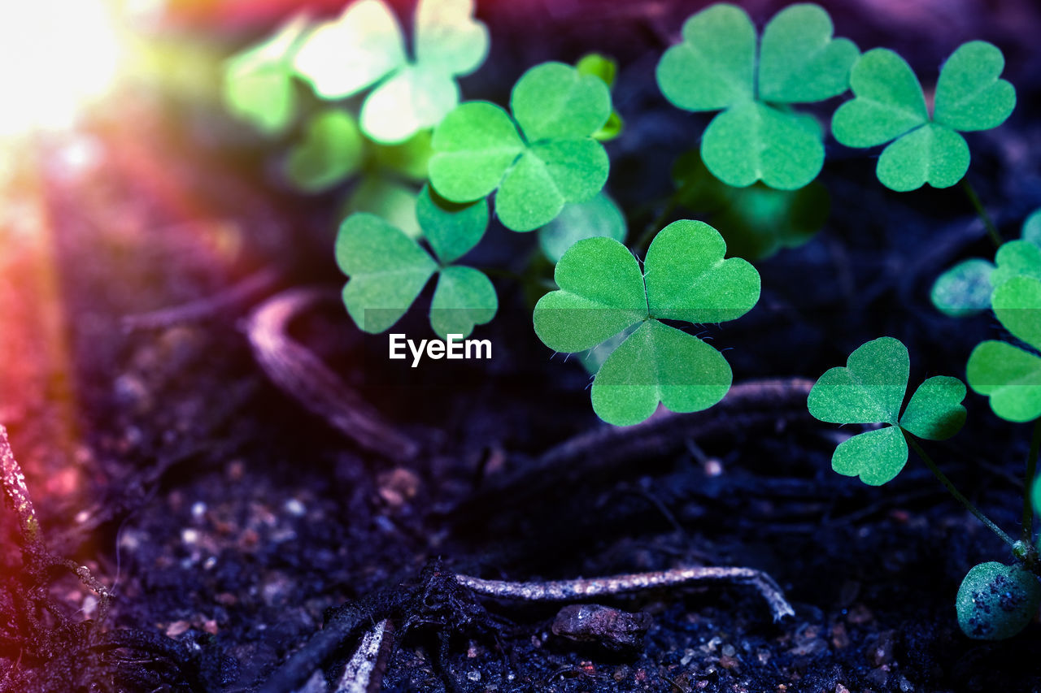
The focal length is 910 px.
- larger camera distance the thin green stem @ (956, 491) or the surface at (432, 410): the surface at (432, 410)
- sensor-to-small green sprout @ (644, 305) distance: 3.1 in
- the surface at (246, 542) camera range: 3.6 in
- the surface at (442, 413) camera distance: 4.2 in
